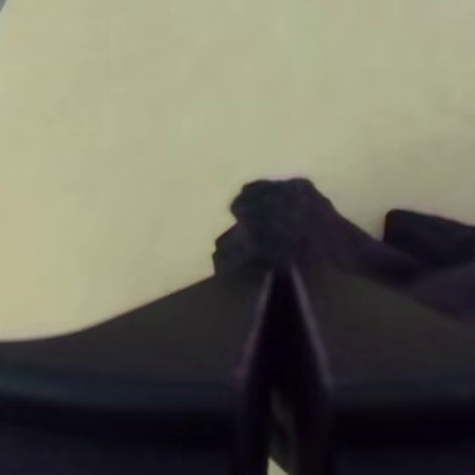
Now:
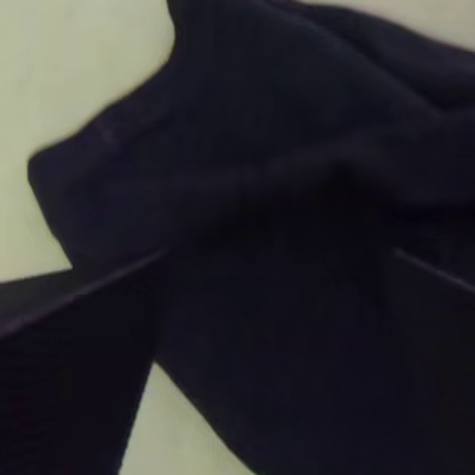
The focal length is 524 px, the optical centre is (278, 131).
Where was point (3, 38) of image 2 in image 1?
[188, 31]
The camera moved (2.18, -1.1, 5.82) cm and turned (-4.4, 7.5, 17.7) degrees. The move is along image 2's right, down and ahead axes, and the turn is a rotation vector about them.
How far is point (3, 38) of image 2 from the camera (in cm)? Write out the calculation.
Match in image 1: (188, 31)
Lens distortion: too large to triangulate
Estimated depth: about 21.4 cm
